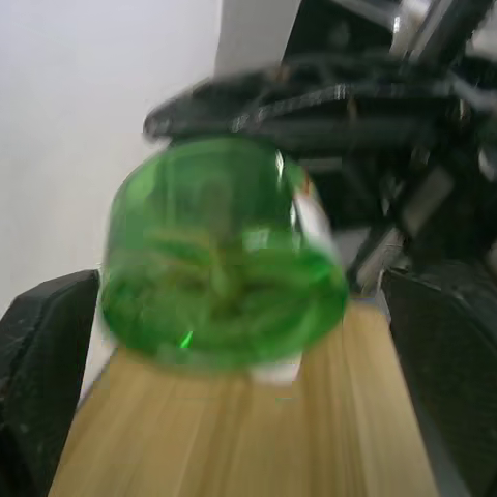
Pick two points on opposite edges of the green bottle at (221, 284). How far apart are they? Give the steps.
Real size: about 5.0 cm
Edges: (195, 141), (236, 366)
Size in pixels = sqrt((236 - 195)^2 + (366 - 141)^2) = 229 px
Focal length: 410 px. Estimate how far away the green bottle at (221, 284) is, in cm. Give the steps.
Distance = focal length * real size / size in pixels = 410 * 5.0 / 229 = 9.0 cm
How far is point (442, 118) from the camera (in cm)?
10.0
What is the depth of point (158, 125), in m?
0.088
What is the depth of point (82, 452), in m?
0.313
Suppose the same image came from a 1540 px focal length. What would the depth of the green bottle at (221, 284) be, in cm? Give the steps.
Distance = focal length * real size / size in pixels = 1540 * 5.0 / 229 = 33.6 cm
